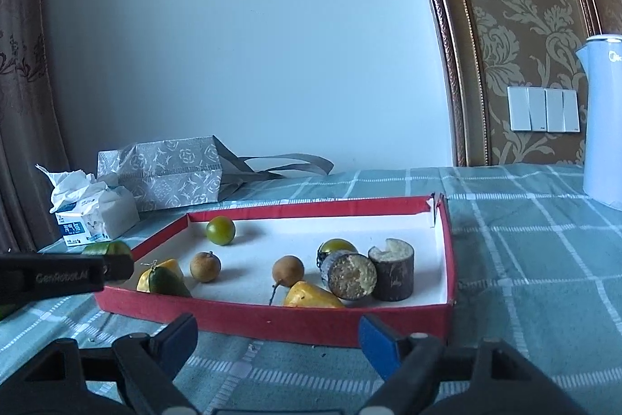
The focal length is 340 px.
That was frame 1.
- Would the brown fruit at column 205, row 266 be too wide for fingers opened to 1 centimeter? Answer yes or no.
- yes
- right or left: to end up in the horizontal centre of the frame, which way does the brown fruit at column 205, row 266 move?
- right
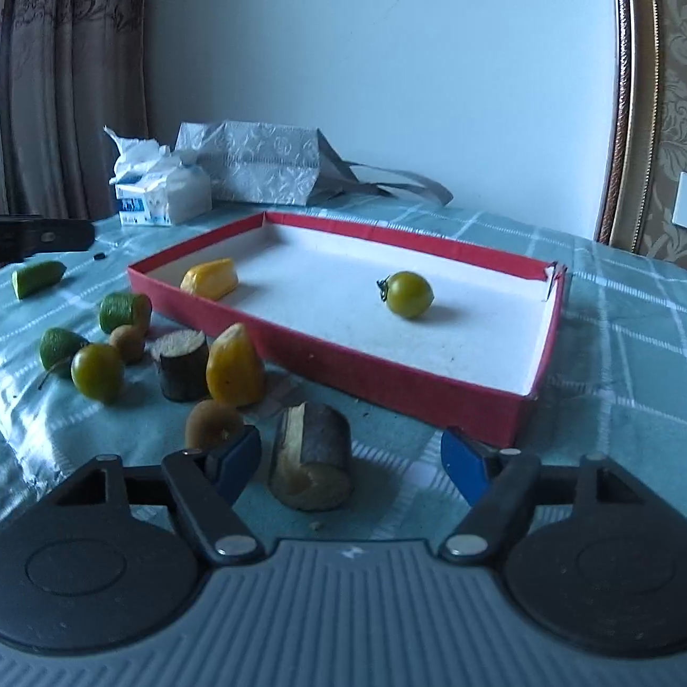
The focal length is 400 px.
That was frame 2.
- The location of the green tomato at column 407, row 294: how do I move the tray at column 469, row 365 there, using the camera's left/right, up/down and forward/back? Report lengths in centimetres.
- left: 3.5 centimeters, up: 4.8 centimeters, forward: 3.2 centimeters
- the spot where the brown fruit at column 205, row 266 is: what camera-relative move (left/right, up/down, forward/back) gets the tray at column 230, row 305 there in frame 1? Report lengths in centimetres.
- left: 3.6 centimeters, up: 1.8 centimeters, forward: 9.2 centimeters
